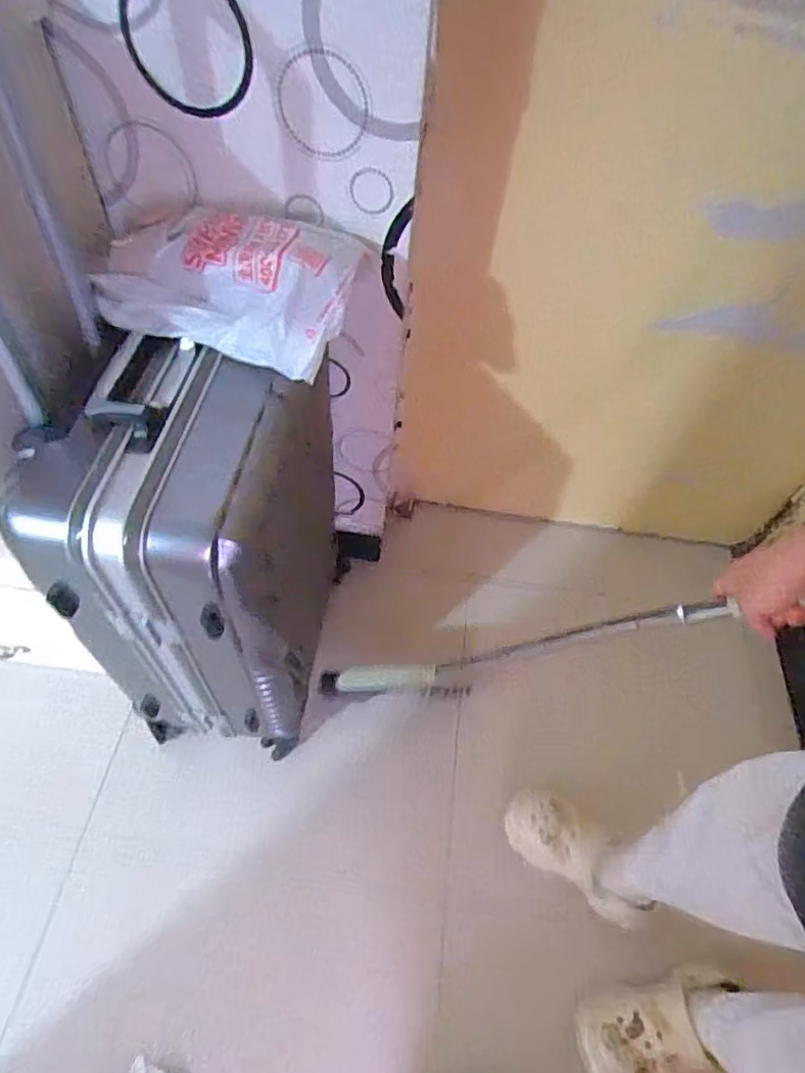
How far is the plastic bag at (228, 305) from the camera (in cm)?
68.7
